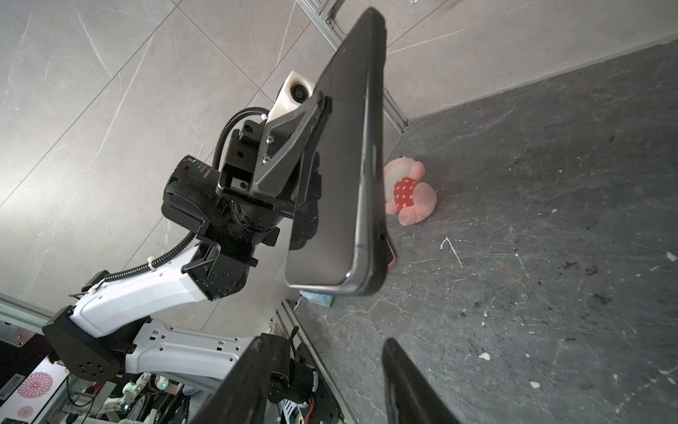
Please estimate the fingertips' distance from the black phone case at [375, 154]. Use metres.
~0.076 metres
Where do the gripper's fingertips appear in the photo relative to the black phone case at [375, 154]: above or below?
below
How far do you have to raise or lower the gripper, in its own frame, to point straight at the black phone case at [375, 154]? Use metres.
0.063 metres up
